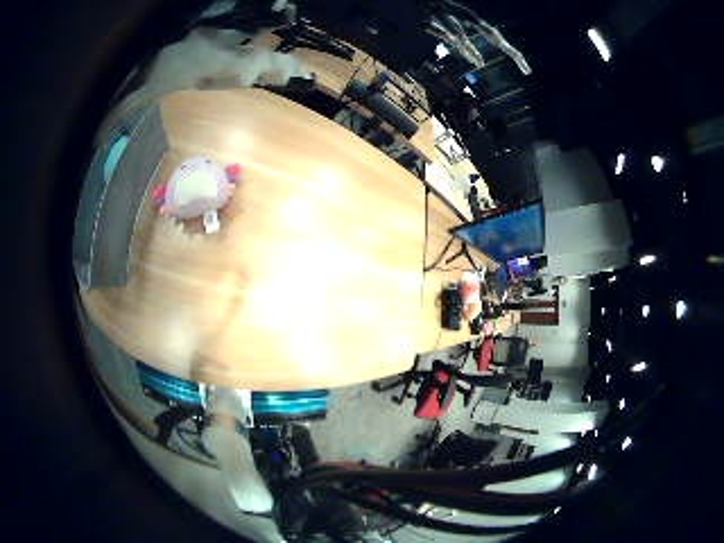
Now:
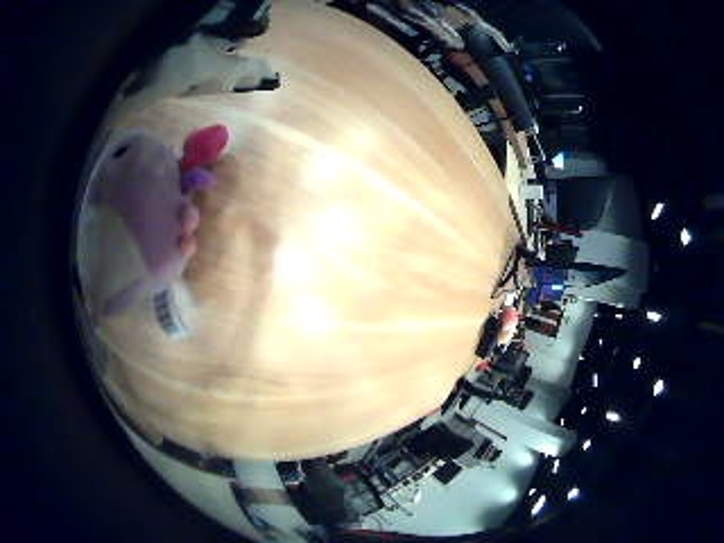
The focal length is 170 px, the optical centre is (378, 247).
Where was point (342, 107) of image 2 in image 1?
[283, 153]
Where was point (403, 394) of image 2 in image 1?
[346, 326]
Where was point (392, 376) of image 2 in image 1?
[327, 297]
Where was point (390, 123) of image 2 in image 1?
[306, 156]
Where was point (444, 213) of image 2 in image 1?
[346, 195]
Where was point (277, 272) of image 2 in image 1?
[257, 216]
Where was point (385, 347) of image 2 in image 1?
[316, 268]
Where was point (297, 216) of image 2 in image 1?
[266, 195]
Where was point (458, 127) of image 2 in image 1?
[355, 149]
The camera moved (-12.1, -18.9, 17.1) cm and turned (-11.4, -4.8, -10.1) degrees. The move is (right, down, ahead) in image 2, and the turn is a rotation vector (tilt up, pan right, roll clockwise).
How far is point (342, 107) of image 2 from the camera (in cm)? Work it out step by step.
Same point in image 1: (283, 153)
Lens distortion: too large to triangulate
Depth ≈ 14.2 cm
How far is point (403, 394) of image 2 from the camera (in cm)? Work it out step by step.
Same point in image 1: (346, 326)
Lens distortion: too large to triangulate
Depth ≈ 26.4 cm
